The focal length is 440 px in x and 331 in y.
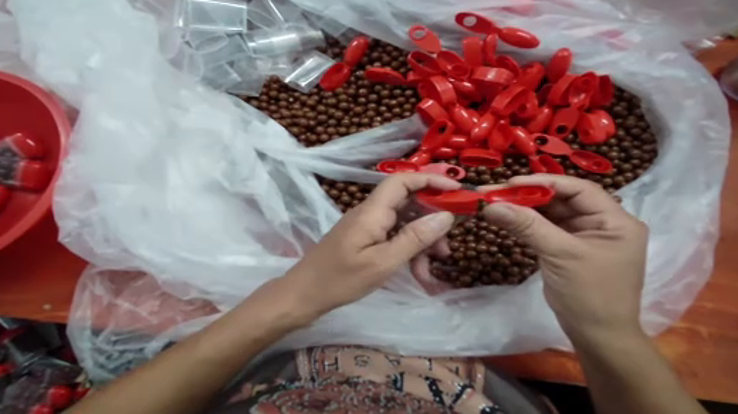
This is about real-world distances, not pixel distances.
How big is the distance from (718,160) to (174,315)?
18.78 inches

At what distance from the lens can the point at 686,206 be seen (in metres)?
0.375

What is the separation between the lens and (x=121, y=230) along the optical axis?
30.2 centimetres

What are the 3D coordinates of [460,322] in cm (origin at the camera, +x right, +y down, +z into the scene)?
(6.9, 11.4, 34.7)

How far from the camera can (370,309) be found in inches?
13.85

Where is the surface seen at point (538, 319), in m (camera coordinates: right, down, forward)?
(0.124, 0.108, 0.338)

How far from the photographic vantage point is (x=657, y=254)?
0.372 m

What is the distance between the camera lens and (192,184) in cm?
34.2

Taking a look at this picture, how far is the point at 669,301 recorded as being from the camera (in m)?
0.383

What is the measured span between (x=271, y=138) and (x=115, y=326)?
24.9cm

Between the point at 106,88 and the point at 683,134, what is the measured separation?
1.471ft

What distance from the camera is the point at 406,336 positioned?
33.6 centimetres

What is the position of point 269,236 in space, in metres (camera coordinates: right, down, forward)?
(-0.085, 0.032, 0.374)

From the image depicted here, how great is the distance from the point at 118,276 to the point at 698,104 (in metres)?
0.534

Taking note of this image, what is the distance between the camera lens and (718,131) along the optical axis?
359 millimetres

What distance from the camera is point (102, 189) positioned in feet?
0.983

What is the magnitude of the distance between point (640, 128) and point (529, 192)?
242mm
